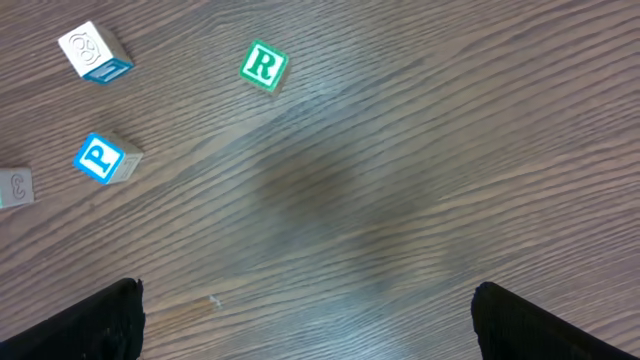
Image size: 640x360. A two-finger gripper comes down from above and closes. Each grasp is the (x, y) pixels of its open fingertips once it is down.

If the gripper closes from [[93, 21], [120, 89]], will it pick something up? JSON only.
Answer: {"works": true}

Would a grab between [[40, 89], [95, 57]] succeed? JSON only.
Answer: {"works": false, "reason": "finger_hits_object"}

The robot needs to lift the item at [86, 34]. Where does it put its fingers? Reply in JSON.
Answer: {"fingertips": [[50, 53], [160, 69]]}

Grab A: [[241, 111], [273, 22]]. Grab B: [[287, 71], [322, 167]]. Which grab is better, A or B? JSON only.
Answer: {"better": "A", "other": "finger_hits_object"}

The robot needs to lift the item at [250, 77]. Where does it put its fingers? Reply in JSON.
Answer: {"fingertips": [[238, 57], [295, 87]]}

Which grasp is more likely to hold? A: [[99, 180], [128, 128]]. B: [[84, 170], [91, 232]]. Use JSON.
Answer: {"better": "A", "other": "finger_hits_object"}

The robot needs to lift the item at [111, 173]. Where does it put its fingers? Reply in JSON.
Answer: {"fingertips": [[112, 124], [117, 189]]}

